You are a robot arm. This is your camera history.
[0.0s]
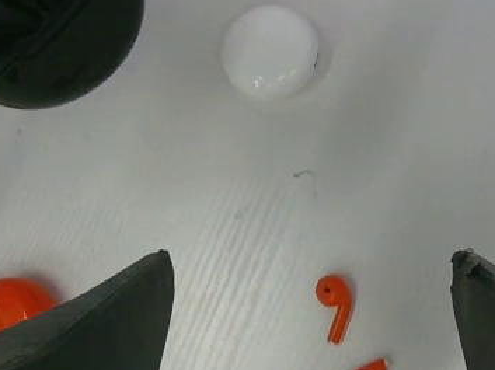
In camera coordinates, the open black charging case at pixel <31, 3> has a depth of 117 millimetres.
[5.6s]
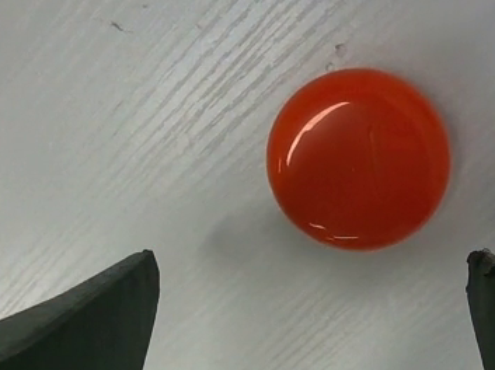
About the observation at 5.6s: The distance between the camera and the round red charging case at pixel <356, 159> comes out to 140 millimetres.
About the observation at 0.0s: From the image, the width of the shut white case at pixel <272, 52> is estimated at 50 millimetres.
